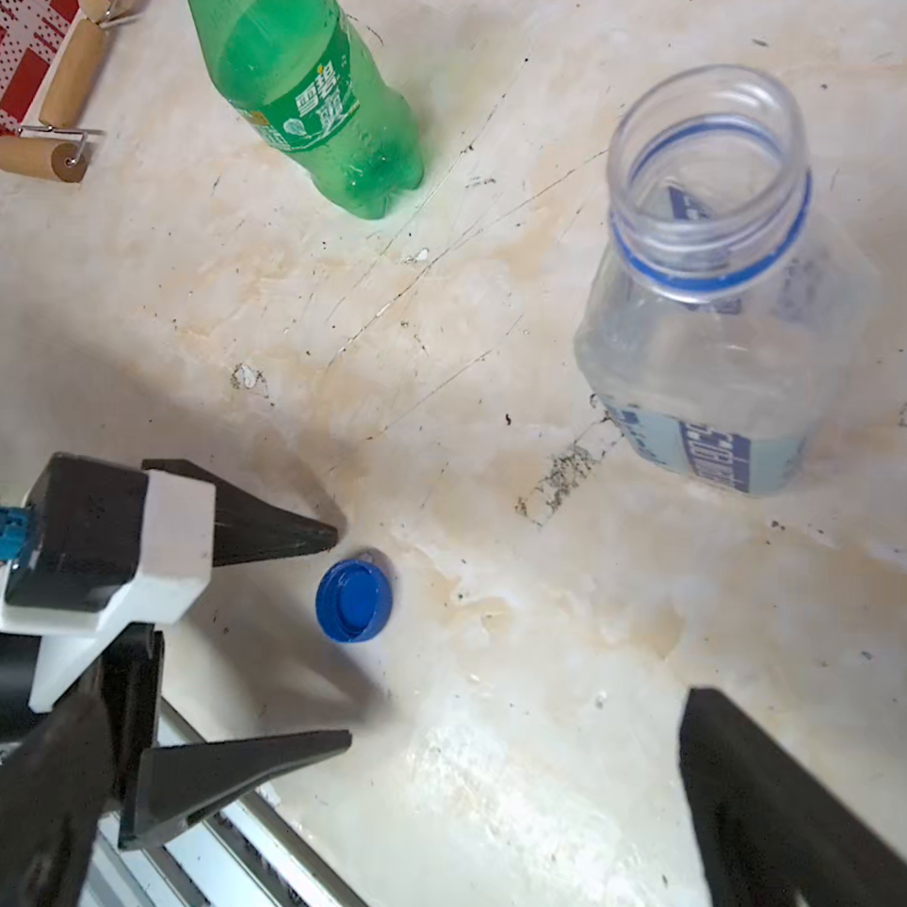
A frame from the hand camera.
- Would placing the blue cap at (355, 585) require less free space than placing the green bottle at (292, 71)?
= yes
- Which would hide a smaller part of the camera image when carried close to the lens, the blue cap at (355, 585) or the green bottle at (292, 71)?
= the blue cap
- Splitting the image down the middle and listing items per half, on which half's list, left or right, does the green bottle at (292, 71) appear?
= left
